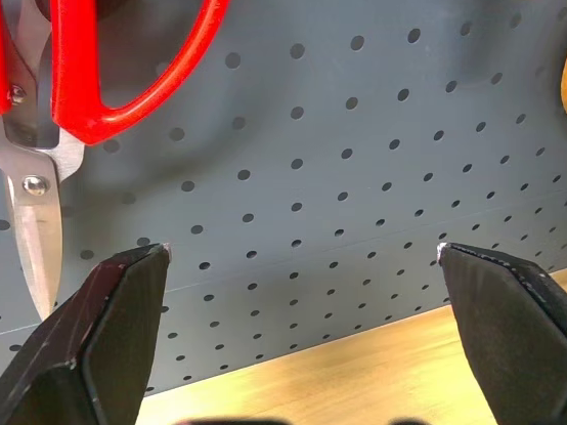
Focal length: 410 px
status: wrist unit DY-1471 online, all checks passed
### Can you tell me whether the point at (137, 216) or the point at (540, 177) is closer to the camera?
Going with the point at (137, 216).

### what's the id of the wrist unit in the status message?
DY-1471

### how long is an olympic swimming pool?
50 metres

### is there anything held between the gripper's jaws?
no, the jaws are open with nothing gripped between them.

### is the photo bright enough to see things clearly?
yes, it's well lit and mostly clear.

### Say the depth of the red scissors at (69, 67). Report lengths in mm.
It's roughly 98 mm from the lens.

### Can you tell how far the point at (41, 212) is from the camera, in mm?
125 mm.

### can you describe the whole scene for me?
a grey board full of small round holes fills most of the view, with a red-handled cutting tool at the upper left. a light wooden surface runs along the bottom right, and a bit of something orange-yellow pokes in at the right edge. two dark gripper fingers reach in from the lower corners.

### Find the real distance, not the image one, between the point at (540, 177) and the red scissors at (69, 67). Report lengths in mm.
It comes to 252 mm.

